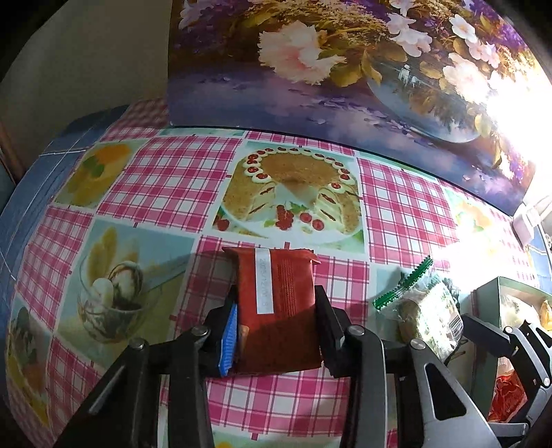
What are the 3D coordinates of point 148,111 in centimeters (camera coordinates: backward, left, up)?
(-25.9, 20.9, 20.9)

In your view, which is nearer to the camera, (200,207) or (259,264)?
(259,264)

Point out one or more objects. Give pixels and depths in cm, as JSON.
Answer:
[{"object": "red foil snack packet", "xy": [279, 307], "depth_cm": 10.3}]

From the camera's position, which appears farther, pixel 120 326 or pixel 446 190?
pixel 446 190

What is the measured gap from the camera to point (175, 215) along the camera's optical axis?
159 millimetres

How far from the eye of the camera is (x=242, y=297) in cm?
10.5

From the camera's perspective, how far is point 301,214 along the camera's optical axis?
16.5cm

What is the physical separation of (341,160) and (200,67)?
7.58 inches

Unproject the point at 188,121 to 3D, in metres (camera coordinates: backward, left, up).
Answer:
(-0.221, 0.109, 0.145)

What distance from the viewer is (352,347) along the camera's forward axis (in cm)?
7.2

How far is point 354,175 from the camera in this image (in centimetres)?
19.3

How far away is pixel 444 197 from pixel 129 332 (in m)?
0.339

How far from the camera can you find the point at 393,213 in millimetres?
174

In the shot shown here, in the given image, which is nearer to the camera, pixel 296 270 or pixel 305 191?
pixel 296 270

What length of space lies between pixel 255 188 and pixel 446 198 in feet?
0.749

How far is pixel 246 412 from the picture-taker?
0.306 ft

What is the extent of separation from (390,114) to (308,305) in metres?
0.216

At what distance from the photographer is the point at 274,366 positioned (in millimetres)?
90
